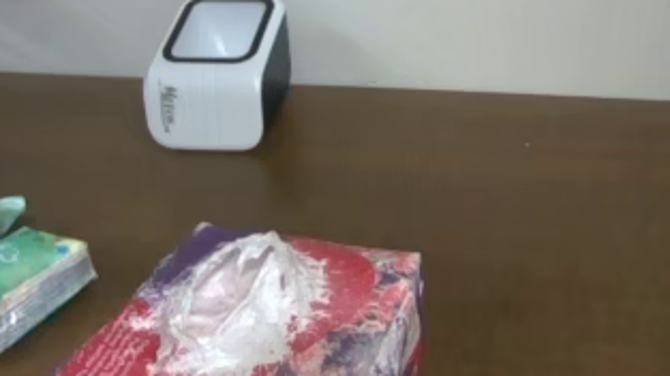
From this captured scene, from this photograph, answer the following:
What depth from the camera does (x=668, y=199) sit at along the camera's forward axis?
439mm

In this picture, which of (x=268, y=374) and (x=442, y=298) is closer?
(x=268, y=374)

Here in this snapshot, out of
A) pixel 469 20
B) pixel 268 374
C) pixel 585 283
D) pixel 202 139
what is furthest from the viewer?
pixel 469 20

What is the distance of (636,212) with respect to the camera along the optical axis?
1.411 ft

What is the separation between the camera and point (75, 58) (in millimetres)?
721

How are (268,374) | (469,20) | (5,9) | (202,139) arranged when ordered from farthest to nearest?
(5,9), (469,20), (202,139), (268,374)

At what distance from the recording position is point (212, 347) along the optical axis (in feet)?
0.89

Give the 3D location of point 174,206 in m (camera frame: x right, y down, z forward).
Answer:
(-0.104, 0.012, 0.488)

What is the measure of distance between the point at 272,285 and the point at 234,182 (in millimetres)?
227

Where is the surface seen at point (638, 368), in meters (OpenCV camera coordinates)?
(0.145, 0.087, 0.317)

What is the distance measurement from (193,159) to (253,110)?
0.197 feet

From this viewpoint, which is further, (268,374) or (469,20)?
(469,20)

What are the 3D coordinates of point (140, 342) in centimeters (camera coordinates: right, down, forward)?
(-7.2, 5.9, 28.2)

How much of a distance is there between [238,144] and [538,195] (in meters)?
0.23

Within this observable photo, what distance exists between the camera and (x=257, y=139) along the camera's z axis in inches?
21.23

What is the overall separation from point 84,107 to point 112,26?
9.4 centimetres

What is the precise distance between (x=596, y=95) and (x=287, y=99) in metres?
0.28

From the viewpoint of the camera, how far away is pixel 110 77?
70.7cm

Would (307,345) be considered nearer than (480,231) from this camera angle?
Yes

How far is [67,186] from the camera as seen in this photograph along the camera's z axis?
525mm

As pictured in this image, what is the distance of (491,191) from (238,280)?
0.23 metres

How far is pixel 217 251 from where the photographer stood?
1.064 ft

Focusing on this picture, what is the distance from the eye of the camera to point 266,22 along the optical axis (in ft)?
1.86
